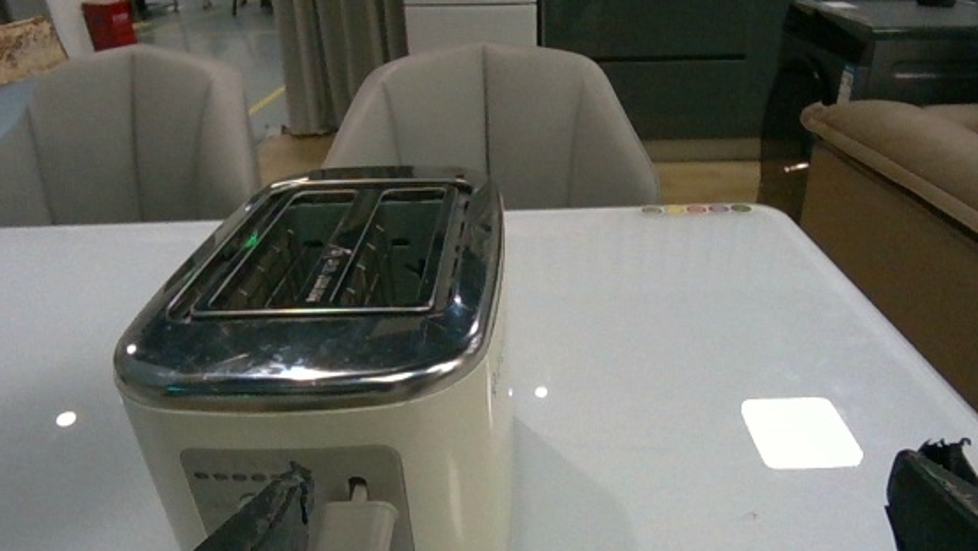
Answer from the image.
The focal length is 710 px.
would 0.1 meters of forward travel leave the gripper short of the toaster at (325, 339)
Reply YES or NO.
YES
My fingers vs the toaster: how far apart, left to right?
left by 0.080 meters
